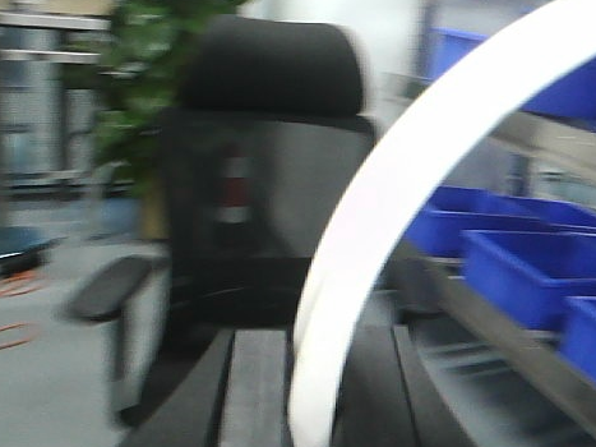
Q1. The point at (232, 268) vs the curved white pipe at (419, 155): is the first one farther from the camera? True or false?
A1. True

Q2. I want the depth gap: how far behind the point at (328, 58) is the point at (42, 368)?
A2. 0.5 m

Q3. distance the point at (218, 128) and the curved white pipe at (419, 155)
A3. 1.4 m

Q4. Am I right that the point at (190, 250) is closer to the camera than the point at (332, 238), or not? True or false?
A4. False

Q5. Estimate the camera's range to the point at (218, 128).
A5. 1.4 m

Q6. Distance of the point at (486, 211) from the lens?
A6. 2.5 m

